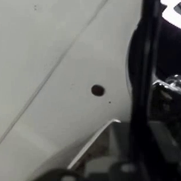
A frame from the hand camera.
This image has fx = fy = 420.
(1) How far away does the napkin @ (57, 5) sit from the point where this was shot?
Solution: about 32.9 centimetres
(2) what is distance of the spot at (55, 92) to the camera
Solution: about 34.8 centimetres
(3) Report the depth value at the spot at (58, 31).
Solution: about 33.4 centimetres
(4) please estimate depth for the spot at (115, 73)
Solution: about 32.8 centimetres
